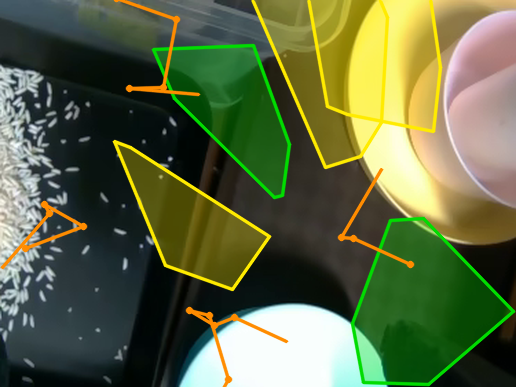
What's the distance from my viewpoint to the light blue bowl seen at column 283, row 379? 270 mm
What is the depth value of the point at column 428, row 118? 286 mm
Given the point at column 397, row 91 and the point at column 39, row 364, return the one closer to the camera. the point at column 39, row 364
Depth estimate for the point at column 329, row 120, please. 294 mm
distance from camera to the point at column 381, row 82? 301 mm
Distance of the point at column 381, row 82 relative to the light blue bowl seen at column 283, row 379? 195 mm
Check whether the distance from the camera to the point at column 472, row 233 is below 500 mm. yes
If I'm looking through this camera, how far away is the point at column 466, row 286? 324 mm
